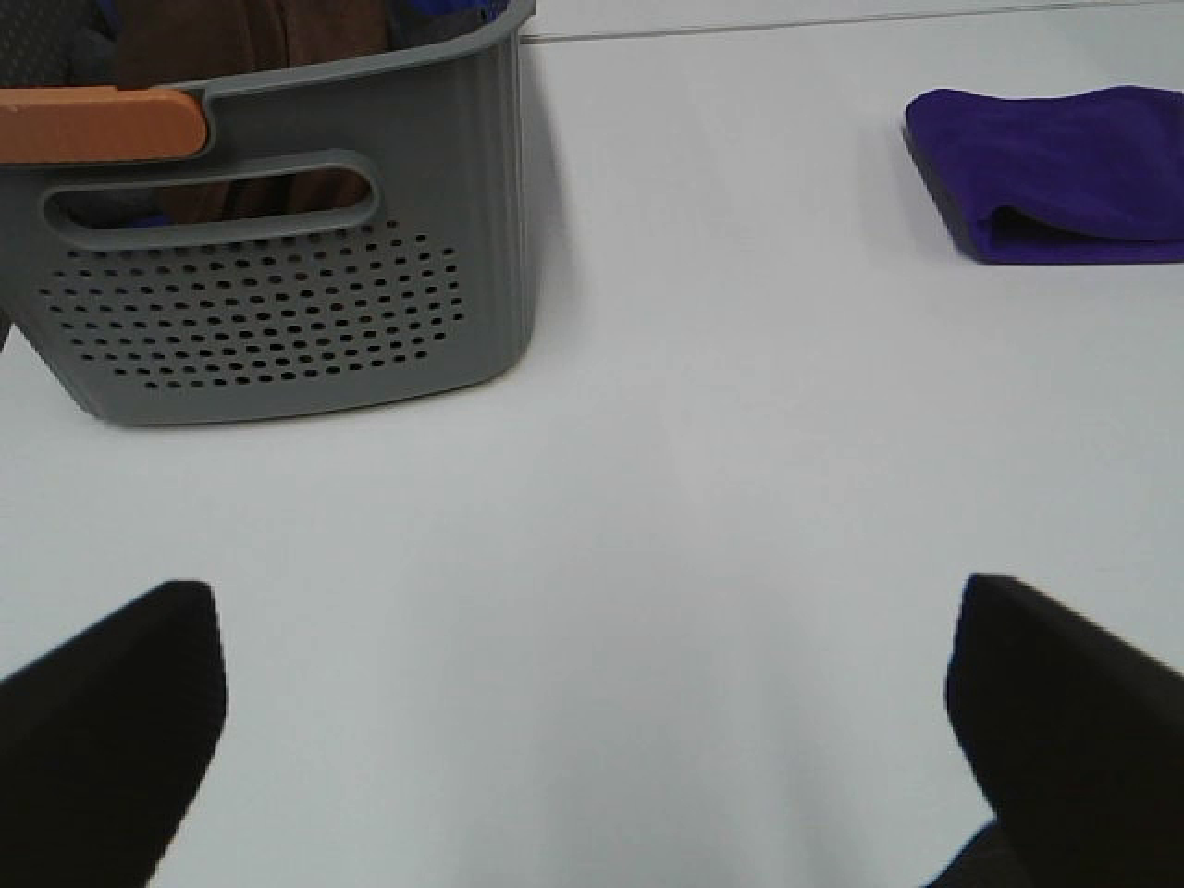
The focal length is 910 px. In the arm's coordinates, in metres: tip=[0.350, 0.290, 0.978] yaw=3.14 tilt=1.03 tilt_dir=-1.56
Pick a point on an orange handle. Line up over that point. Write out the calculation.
Orange handle: pixel (67, 124)
Where the gripper would land: below the image
Offset right in the image: about -0.168 m
Offset up in the image: about 0.209 m
Image right, in the arm's axes = (cos(yaw), sin(yaw)) = (cos(3.14), sin(3.14)) = (-1.000, 0.002)
Image up, in the arm's axes = (-sin(yaw), cos(yaw)) = (-0.002, -1.000)
Move = offset right * image right + offset up * image up = -0.168 * (-1.000, 0.002) + 0.209 * (-0.002, -1.000) = (0.168, -0.209) m
Target = tip + move = (0.350, 0.290) + (0.168, -0.209) = (0.518, 0.081) m
Length of the move = sqrt(0.168^2 + (-0.209)^2) = 0.268 m
Lined up to begin with (within 0.02 m)? 0.268 >= 0.02, so no
